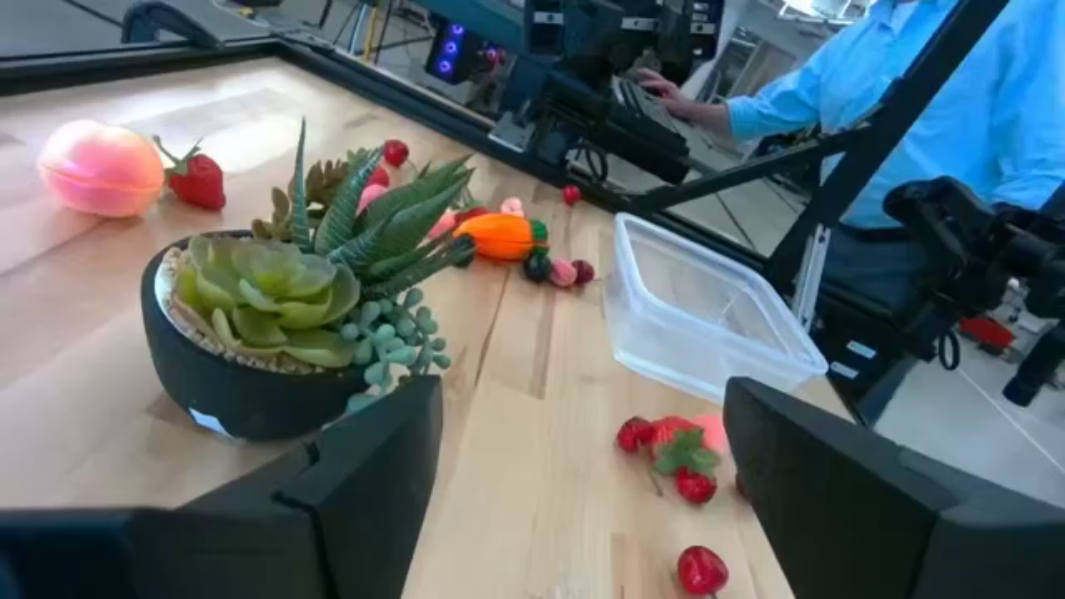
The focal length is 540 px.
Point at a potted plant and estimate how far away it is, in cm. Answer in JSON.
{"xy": [287, 315], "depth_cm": 17.7}
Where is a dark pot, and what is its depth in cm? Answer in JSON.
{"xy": [268, 406], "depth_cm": 18.7}
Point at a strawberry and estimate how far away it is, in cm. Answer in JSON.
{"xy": [193, 175], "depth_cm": 32.8}
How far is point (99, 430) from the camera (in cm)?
20.3
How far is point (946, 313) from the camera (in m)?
0.650
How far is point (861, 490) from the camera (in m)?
0.069
